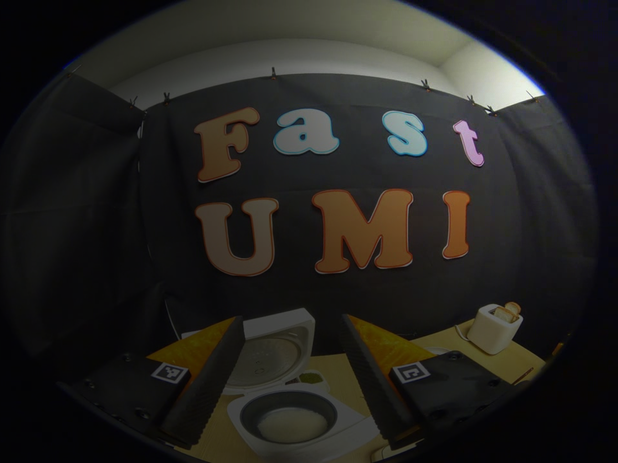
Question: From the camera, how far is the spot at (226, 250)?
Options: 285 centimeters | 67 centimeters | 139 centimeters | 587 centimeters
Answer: 67 centimeters

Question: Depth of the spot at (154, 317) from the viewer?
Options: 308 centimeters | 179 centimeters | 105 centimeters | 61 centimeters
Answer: 61 centimeters

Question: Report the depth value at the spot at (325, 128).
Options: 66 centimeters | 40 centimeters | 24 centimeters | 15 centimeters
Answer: 66 centimeters

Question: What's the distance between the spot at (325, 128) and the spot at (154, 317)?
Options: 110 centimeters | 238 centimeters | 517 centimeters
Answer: 110 centimeters

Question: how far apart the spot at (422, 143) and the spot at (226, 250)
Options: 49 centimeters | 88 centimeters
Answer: 88 centimeters

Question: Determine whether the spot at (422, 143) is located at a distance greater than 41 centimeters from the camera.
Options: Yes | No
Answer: Yes

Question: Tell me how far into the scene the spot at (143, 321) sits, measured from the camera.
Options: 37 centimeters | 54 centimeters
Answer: 54 centimeters

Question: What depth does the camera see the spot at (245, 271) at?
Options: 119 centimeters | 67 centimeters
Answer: 67 centimeters

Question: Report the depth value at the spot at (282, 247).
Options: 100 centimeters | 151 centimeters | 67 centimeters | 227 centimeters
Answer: 67 centimeters

